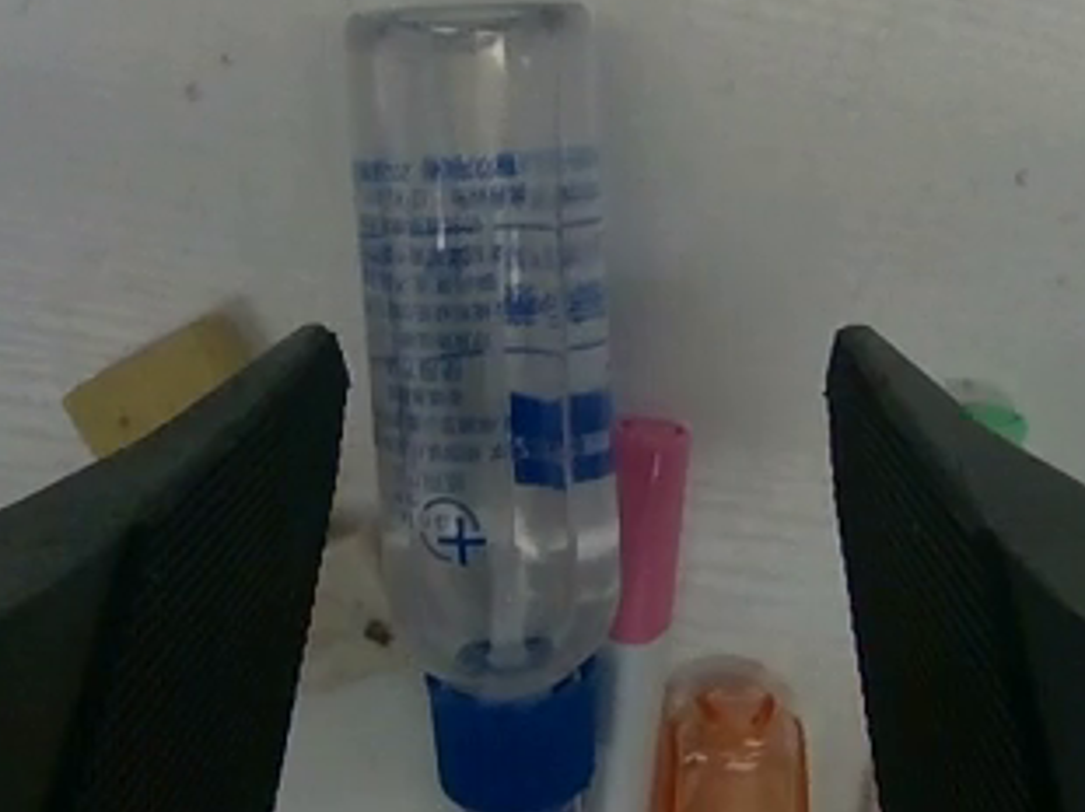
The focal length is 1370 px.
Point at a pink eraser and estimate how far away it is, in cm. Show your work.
Position in the image: (649, 442)
Edge pixels: (647, 642), (651, 422)
Apparent size = sqrt((651 - 647)^2 + (642 - 422)^2) = 220 px
Physical size: about 3.2 cm
Distance = focal length * physical size / apparent size = 1370 * 3.2 / 220 = 19.9 cm
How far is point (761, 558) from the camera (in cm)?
20.4
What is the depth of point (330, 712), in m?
0.203
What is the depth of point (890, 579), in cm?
11.6
